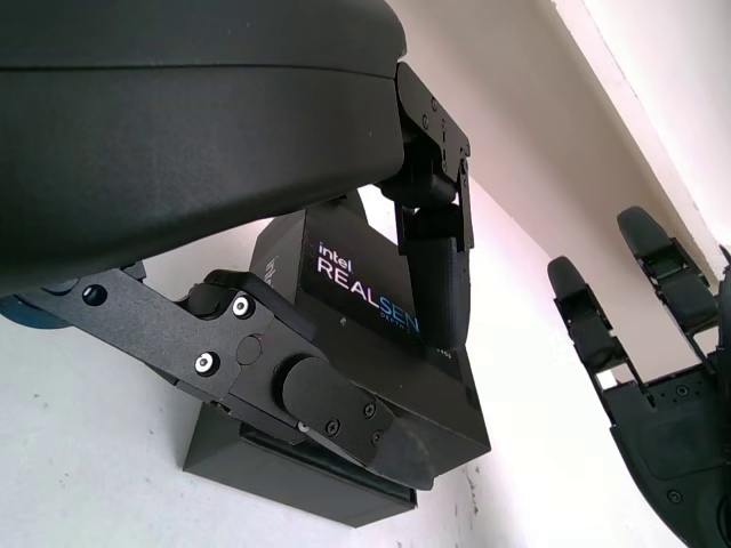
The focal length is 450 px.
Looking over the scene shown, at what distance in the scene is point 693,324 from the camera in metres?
0.240

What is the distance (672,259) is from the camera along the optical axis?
10.44 inches

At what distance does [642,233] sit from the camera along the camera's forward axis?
28.4 centimetres

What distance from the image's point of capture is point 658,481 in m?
0.213

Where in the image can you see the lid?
[377, 332]

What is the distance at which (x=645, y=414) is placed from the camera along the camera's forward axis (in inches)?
8.98

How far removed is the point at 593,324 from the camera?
0.892 ft
